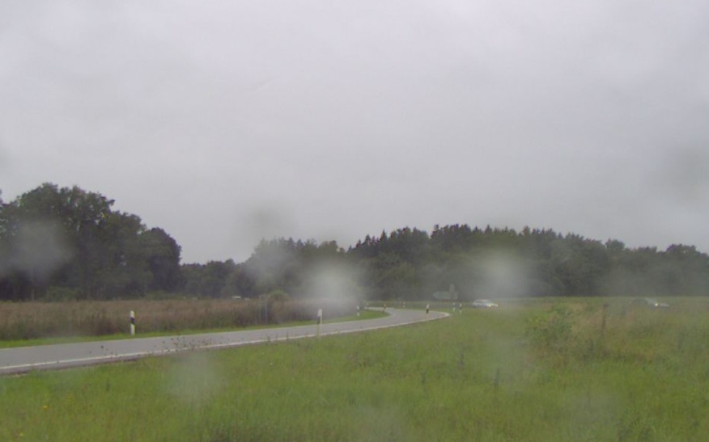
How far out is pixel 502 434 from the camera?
8.13 meters

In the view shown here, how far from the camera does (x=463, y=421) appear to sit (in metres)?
8.46

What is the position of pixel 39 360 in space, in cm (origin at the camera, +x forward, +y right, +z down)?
(1343, -555, 235)

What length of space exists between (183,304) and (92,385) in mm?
31127

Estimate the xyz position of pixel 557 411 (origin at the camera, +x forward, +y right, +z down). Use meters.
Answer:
(9.37, 2.33, 2.13)

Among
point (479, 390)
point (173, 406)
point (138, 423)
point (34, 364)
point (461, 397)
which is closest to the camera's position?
point (138, 423)

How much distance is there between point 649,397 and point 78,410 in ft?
22.5

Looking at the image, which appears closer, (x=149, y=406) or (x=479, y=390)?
(x=149, y=406)

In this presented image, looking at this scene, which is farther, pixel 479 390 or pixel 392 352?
pixel 392 352

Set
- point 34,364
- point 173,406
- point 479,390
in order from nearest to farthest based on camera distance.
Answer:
1. point 173,406
2. point 479,390
3. point 34,364

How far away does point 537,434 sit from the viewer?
772 cm

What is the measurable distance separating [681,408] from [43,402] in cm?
760

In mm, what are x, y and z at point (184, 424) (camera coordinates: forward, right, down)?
(7516, -1653, 1904)

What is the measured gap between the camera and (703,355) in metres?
13.0

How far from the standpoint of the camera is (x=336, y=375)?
36.6 feet

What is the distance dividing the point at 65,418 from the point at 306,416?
2.81 meters

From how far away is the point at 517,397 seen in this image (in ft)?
31.2

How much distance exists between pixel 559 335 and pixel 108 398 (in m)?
9.82

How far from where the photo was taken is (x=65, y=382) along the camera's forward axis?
11.2m

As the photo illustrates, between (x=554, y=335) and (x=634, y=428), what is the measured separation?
25.6 ft

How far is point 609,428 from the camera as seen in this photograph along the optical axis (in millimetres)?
8352

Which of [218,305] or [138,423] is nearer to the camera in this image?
[138,423]

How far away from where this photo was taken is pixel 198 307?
41494mm
